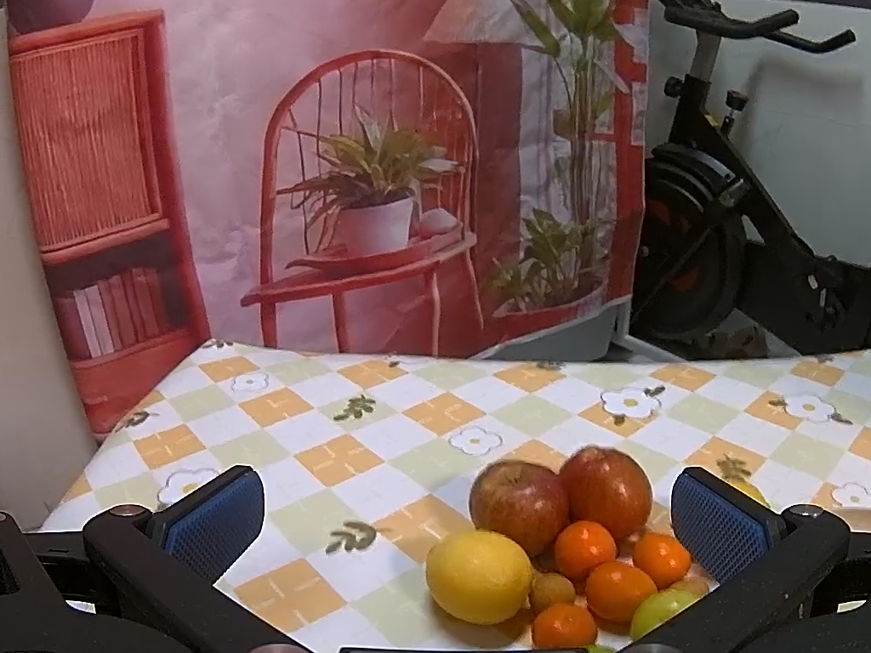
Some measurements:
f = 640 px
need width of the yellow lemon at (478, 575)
About 61 millimeters.
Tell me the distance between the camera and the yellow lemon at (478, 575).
About 335 millimeters.
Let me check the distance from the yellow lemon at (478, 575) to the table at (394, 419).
About 250 millimeters.
